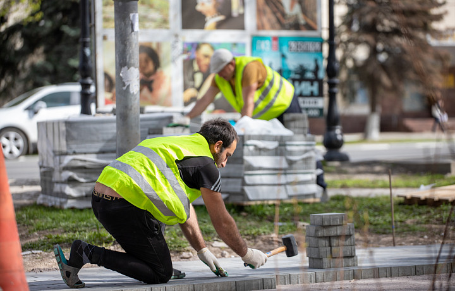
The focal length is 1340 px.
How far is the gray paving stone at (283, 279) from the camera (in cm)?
971.1
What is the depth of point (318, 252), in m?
10.336
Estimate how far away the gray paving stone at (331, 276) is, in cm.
1000.0
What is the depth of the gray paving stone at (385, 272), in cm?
1025.0
